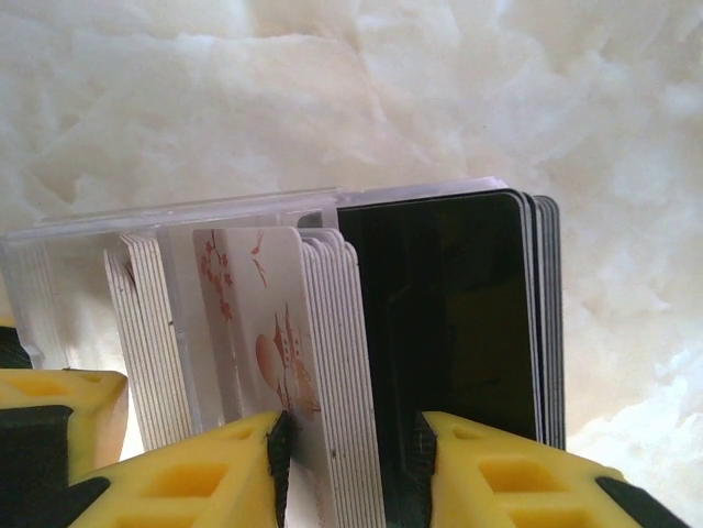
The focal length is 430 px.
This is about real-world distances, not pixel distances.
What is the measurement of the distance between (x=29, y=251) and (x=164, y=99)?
60 mm

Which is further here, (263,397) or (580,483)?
(263,397)

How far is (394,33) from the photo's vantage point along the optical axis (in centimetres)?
13.5

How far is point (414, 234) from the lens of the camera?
0.08 meters

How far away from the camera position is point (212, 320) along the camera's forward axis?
0.10m

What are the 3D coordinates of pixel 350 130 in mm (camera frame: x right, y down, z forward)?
(0, -44, 137)

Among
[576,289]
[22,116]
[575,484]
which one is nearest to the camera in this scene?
[575,484]

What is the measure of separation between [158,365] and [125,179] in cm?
7.1

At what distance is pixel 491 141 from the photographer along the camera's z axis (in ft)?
0.47

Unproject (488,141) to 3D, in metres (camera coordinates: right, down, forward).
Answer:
(0.046, -0.043, 0.145)

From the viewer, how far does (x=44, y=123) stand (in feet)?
0.40

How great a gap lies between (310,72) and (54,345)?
0.12 m

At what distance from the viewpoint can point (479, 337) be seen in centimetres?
8.0

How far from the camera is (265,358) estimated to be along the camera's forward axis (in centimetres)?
9.0

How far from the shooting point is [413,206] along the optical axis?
0.08 meters

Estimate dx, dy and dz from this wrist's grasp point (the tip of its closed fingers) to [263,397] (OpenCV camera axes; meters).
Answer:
(-0.020, -0.007, 0.002)

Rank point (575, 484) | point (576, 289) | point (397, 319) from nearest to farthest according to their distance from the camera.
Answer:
point (575, 484) → point (397, 319) → point (576, 289)

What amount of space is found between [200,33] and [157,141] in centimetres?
3.4

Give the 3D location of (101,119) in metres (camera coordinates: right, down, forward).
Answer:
(-0.073, -0.044, 0.125)

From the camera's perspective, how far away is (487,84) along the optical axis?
0.14m

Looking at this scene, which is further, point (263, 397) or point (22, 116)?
point (22, 116)

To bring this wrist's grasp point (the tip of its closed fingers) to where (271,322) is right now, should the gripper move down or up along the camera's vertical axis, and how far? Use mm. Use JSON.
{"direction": "up", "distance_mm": 25}

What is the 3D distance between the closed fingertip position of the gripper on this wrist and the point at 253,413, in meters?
0.02

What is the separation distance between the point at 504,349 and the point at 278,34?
0.11 m

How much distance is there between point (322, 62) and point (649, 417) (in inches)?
7.24

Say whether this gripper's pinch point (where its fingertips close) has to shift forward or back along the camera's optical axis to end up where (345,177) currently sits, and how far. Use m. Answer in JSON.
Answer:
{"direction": "forward", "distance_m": 0.046}

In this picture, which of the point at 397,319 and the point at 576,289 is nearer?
the point at 397,319
